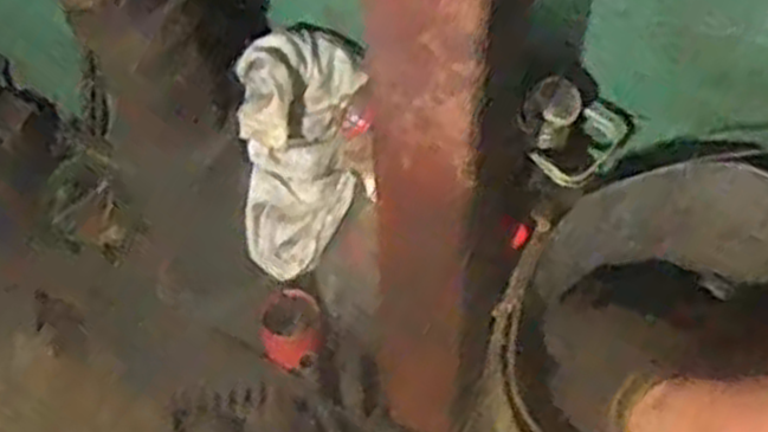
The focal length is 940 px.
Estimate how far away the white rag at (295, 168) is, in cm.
90.6
